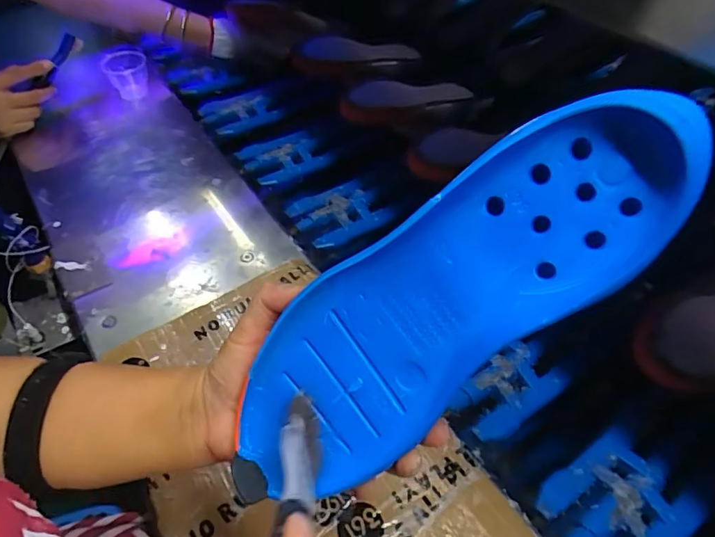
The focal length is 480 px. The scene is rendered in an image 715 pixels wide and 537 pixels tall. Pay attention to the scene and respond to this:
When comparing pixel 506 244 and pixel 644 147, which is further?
pixel 506 244

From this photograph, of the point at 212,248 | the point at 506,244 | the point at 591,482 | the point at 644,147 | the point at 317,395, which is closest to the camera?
the point at 644,147

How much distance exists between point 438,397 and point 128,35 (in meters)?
0.835

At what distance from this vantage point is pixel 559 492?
1.405 feet

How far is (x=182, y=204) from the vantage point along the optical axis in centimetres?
60.1

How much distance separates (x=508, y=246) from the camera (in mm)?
221

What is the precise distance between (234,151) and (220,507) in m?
0.491

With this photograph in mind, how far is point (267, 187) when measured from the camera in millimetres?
664

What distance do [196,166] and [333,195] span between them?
186mm

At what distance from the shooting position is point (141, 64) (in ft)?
2.220

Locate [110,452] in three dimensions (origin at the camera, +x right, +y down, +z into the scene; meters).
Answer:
(-0.141, 0.105, 0.266)

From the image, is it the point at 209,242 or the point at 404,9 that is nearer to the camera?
the point at 209,242

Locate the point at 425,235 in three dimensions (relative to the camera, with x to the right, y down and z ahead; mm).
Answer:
(31, -15, 225)

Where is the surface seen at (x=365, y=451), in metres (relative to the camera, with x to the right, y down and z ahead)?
(0.004, 0.095, 0.251)

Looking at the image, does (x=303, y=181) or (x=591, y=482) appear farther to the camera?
(x=303, y=181)

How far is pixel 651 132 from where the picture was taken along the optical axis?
18.3 cm

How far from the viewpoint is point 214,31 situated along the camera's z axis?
0.761 meters

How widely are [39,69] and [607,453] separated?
2.655ft

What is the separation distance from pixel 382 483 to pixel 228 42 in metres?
0.710

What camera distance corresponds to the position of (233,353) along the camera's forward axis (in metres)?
0.269

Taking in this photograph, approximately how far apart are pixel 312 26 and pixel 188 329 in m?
0.557

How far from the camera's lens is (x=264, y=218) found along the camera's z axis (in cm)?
58.1

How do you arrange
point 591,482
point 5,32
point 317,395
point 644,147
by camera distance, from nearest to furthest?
point 644,147, point 317,395, point 591,482, point 5,32
